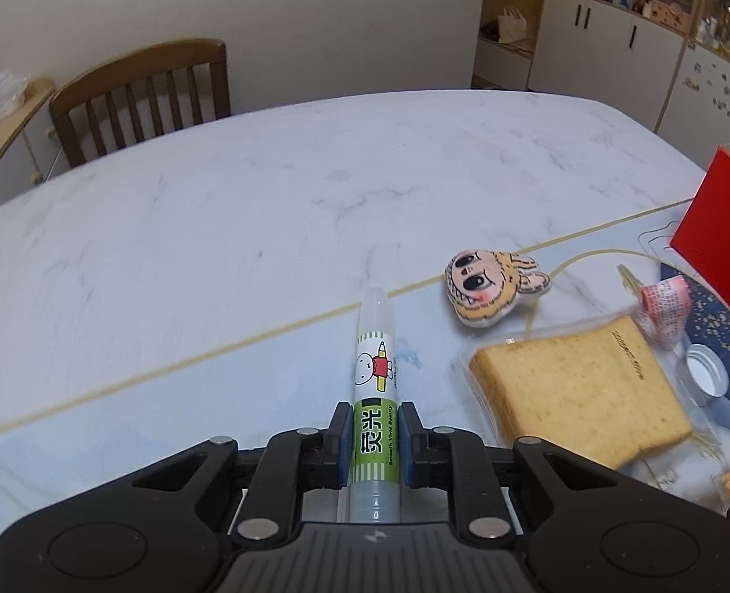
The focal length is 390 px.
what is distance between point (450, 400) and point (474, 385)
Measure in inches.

0.6

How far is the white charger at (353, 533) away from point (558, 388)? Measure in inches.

white charger not visible

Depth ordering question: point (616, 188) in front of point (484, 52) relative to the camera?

yes

